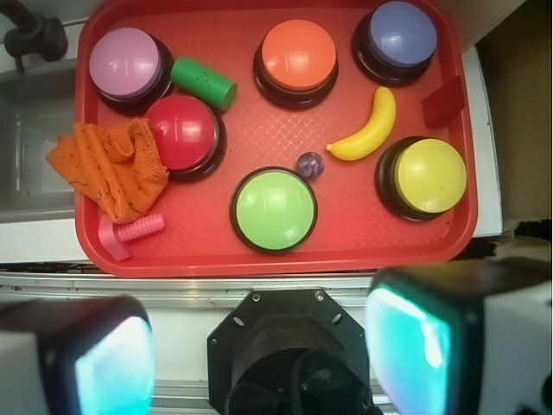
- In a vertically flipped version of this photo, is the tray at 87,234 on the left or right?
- Left.
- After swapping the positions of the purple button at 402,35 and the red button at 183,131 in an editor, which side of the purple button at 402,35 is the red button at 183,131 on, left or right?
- Right.
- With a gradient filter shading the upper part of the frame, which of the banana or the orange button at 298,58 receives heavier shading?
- The orange button.
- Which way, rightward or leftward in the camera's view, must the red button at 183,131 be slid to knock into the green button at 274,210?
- Rightward.
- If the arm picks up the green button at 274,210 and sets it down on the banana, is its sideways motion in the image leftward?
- No.
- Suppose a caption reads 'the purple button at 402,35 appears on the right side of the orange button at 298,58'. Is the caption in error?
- No.
